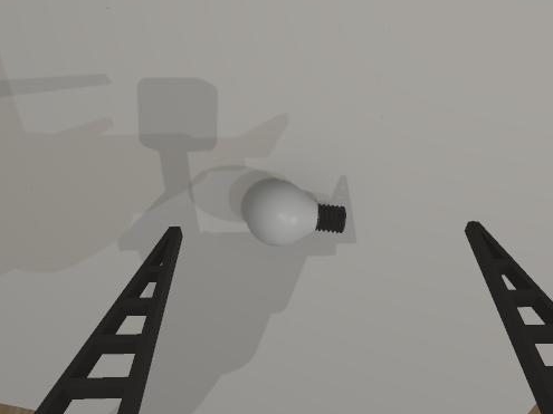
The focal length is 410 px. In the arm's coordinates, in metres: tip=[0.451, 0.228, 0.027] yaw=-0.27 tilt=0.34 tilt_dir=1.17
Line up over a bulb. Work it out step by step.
Bulb: pixel (288, 214)
Going straight down, the gripper lands at: (300, 129)
Error right in the image ≈ -0.009 m
Error up in the image ≈ -0.038 m
Image right, in the arm's axes = (cos(yaw), sin(yaw)) = (cos(-0.27), sin(-0.27)) = (0.964, -0.267)
Image up, in the arm's axes = (-sin(yaw), cos(yaw)) = (0.267, 0.964)
Move = error right * image right + error up * image up = -0.009 * (0.964, -0.267) + (-0.038) * (0.267, 0.964) = (-0.019, -0.034) m
New position = tip + move = (0.451, 0.228) + (-0.019, -0.034) = (0.432, 0.194) m
Distance to move = sqrt((-0.019)^2 + (-0.034)^2) = 0.039 m
Lined up to begin with (within 0.02 m)? 0.039 >= 0.02, so no
